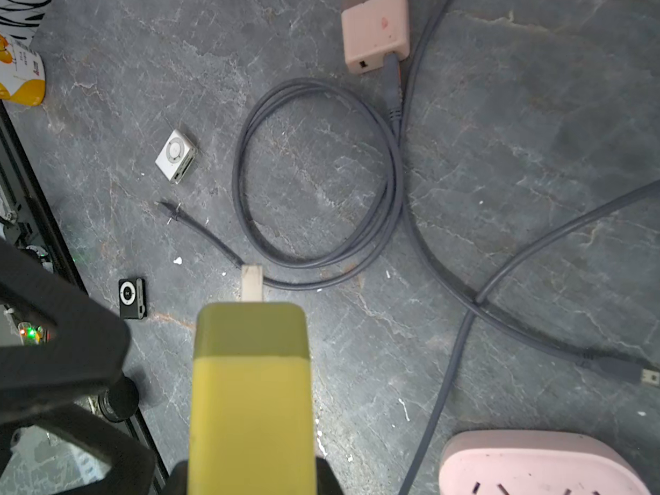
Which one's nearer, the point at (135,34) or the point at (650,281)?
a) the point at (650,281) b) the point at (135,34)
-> a) the point at (650,281)
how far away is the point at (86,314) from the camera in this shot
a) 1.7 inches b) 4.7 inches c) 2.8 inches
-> c) 2.8 inches
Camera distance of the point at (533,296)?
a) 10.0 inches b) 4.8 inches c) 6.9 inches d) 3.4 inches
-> a) 10.0 inches
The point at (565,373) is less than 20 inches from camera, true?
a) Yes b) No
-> a) Yes
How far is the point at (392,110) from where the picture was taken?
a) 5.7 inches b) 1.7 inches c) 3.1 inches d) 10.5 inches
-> d) 10.5 inches
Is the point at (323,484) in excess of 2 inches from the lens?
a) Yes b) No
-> a) Yes
